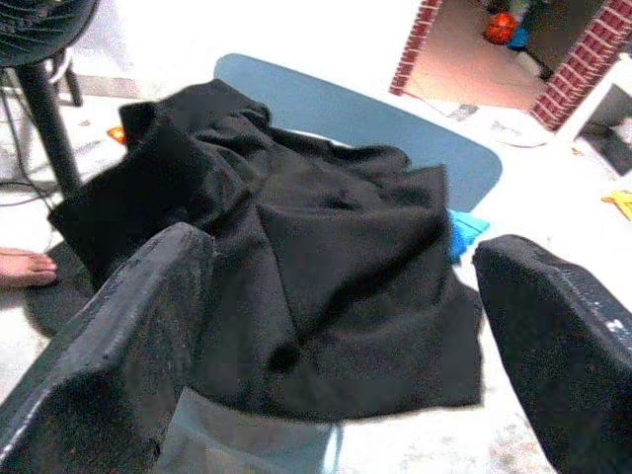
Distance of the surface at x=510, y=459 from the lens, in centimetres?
About 81 centimetres.
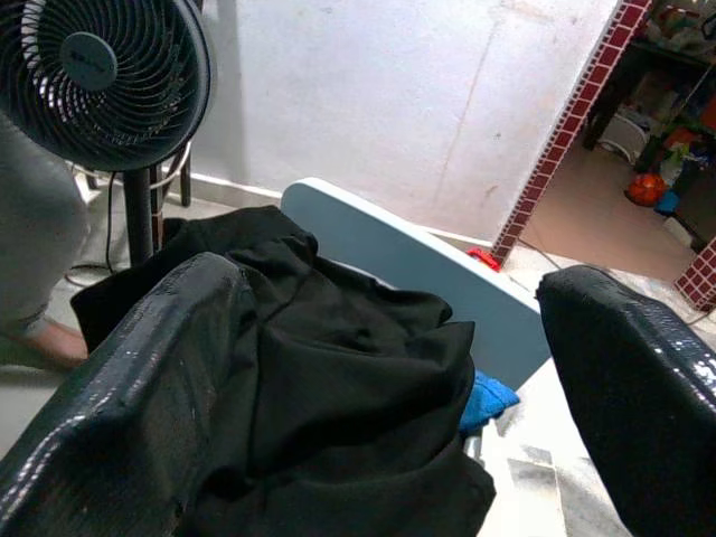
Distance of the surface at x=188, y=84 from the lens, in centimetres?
About 56 centimetres.
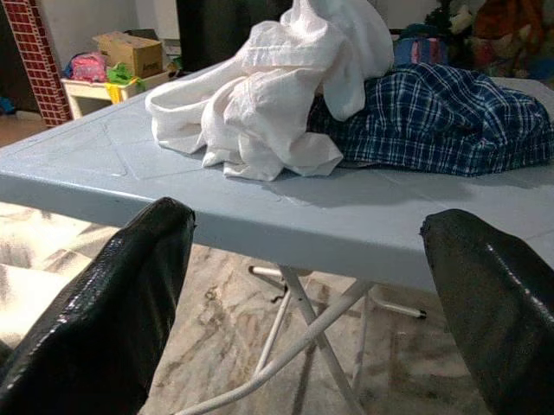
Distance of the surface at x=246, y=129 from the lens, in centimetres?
About 32 centimetres.
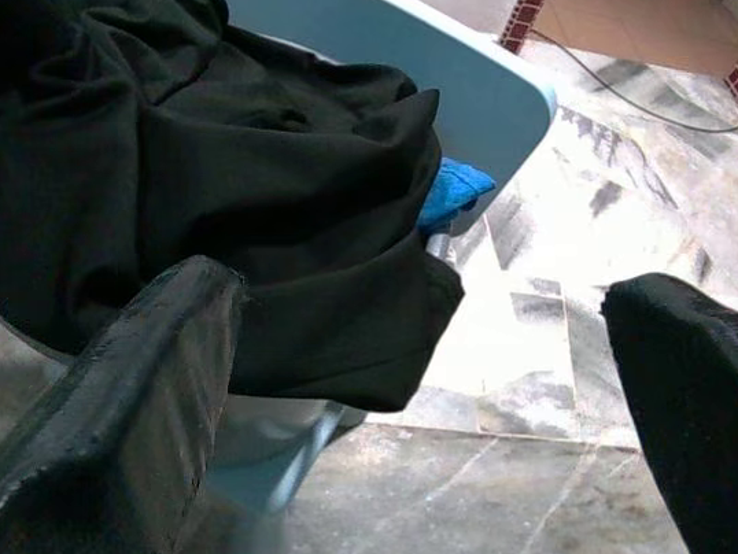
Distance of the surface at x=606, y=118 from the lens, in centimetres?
About 142 centimetres.
